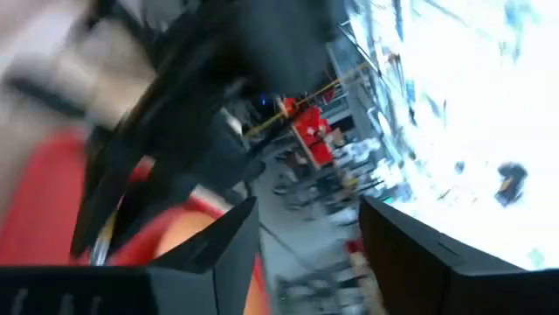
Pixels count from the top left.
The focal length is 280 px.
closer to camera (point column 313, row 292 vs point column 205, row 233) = Point column 205, row 233
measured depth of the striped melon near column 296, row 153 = Not visible
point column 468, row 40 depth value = 9.9 feet
